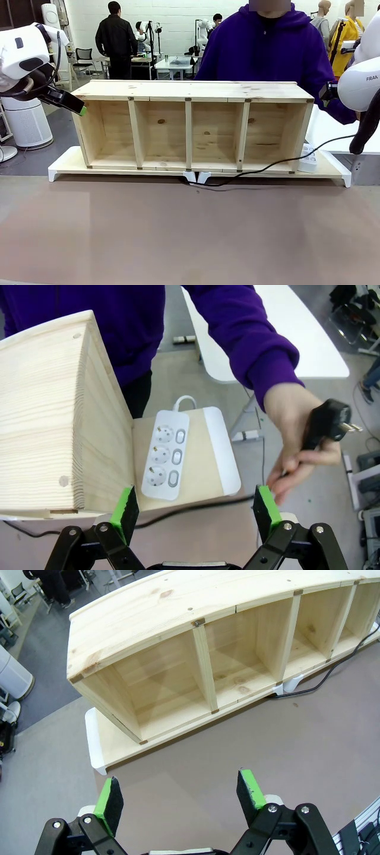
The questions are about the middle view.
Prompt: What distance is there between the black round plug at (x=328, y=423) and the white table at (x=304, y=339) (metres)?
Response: 0.684 m

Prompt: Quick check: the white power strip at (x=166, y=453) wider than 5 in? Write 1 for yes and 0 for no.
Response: 0

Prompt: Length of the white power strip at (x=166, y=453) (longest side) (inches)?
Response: 6.8 in

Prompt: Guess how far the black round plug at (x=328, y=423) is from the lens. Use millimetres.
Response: 191 mm

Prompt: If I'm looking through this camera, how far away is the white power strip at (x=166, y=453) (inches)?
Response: 15.8 in

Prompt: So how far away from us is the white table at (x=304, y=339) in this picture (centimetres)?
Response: 69.8 cm

